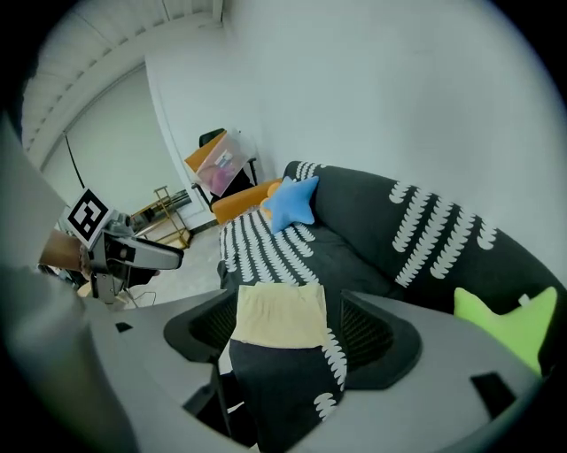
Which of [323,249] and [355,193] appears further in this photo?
[323,249]

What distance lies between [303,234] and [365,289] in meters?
0.362

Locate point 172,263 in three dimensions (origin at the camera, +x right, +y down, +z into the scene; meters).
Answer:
(-0.174, 0.056, 0.168)

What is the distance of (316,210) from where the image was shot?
0.678 meters

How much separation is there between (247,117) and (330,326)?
185.9cm

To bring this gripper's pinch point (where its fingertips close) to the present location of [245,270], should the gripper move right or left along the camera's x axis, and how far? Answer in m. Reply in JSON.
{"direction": "left", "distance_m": 0.156}

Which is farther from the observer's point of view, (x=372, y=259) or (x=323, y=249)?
(x=323, y=249)

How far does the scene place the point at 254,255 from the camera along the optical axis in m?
0.583

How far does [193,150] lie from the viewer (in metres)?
1.228

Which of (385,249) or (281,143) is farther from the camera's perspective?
(281,143)

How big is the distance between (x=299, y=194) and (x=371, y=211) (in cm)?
34.0

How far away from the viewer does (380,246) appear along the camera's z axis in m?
0.387

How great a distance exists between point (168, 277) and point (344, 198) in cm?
168.0

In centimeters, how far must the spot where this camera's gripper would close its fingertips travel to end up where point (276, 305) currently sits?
33.6

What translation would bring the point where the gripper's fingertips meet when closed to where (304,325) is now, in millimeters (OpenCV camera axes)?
(61, 221, 217)

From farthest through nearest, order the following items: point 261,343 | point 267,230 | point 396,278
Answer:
point 267,230
point 396,278
point 261,343

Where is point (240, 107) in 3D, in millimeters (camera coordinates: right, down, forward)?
(-493, -1333, 1151)

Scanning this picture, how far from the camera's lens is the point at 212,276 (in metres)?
1.028

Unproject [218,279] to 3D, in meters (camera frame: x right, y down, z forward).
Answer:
(-0.548, 0.427, 0.997)

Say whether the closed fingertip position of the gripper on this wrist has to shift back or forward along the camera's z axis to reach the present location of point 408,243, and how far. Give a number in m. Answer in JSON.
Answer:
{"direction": "forward", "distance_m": 0.188}

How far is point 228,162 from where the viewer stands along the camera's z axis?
103.7cm

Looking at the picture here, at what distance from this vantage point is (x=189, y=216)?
60.40 inches

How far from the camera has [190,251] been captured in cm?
137.1

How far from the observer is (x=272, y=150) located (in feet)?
4.016

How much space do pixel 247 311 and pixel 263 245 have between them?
0.305 metres

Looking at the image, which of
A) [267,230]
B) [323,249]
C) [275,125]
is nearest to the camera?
[323,249]

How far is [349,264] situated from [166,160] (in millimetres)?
2072
